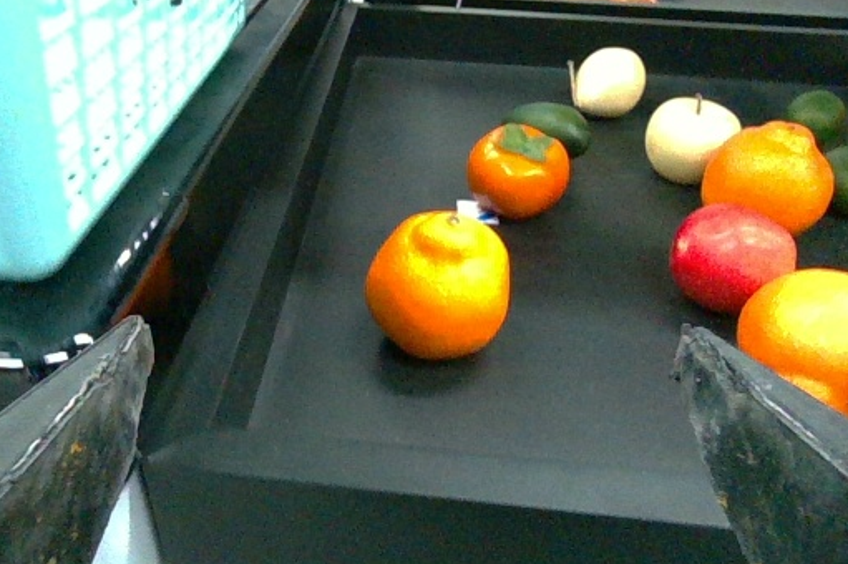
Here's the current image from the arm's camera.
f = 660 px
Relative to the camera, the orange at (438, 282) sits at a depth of 418 millimeters.
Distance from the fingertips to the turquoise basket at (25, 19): 157 millimeters.
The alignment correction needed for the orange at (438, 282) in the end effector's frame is 45 millimeters right and 181 millimeters down.
